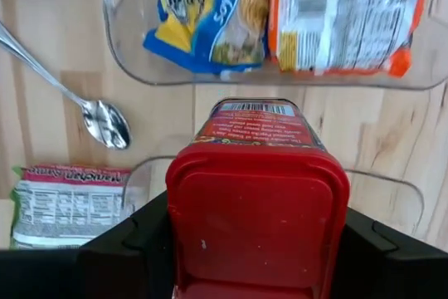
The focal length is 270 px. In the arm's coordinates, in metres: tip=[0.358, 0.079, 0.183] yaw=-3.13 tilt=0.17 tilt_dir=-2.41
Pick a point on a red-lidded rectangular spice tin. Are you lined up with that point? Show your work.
Red-lidded rectangular spice tin: at (257, 183)
Going straight down, the gripper lands at: (244, 196)
Error right in the picture ≈ -0.006 m (measured parallel to the ground, though from here the point appears right of the landing spot)
Error up in the picture ≈ 0.020 m
Picture right, in the arm's axes = (cos(yaw), sin(yaw)) = (cos(-3.13), sin(-3.13)) = (-1.000, -0.012)
Picture up, in the arm's axes = (-sin(yaw), cos(yaw)) = (0.012, -1.000)
Move = error right × picture right + error up × picture up = -0.006 × (-1.000, -0.012) + 0.020 × (0.012, -1.000) = (0.006, -0.020) m
Target = tip + move = (0.358, 0.079) + (0.006, -0.020) = (0.364, 0.059) m
Distance to move = √(0.006² + (-0.020)²) = 0.021 m
Lined up (within 0.02 m)? 0.021 ≥ 0.02, so no
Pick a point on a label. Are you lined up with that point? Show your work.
Label: at (248, 121)
Going straight down, the gripper lands at: (244, 196)
Error right in the picture ≈ -0.002 m
Error up in the picture ≈ 0.031 m
Picture right, in the arm's axes = (cos(yaw), sin(yaw)) = (cos(-3.13), sin(-3.13)) = (-1.000, -0.012)
Picture up, in the arm's axes = (-sin(yaw), cos(yaw)) = (0.012, -1.000)
Move = error right × picture right + error up × picture up = -0.002 × (-1.000, -0.012) + 0.031 × (0.012, -1.000) = (0.002, -0.031) m
Target = tip + move = (0.358, 0.079) + (0.002, -0.031) = (0.360, 0.048) m
Distance to move = √(0.002² + (-0.031)²) = 0.031 m
Lined up (within 0.02 m)? 0.031 ≥ 0.02, so no
